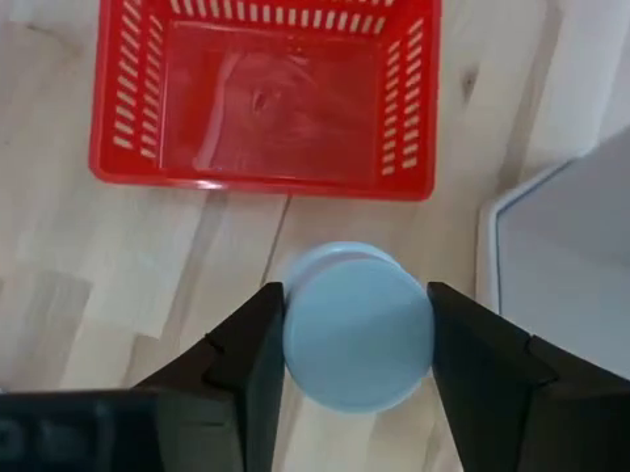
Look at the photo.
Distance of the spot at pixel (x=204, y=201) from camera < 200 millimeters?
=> no
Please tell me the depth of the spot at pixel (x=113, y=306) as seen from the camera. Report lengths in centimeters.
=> Approximately 23.7 centimeters.
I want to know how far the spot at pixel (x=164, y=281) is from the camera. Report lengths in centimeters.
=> It's 23.9 centimeters away.
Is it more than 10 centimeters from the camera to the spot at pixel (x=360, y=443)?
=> yes
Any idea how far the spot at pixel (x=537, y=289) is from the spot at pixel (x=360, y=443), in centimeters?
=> It comes to 13.6 centimeters.
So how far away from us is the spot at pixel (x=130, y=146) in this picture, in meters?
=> About 0.201 meters.
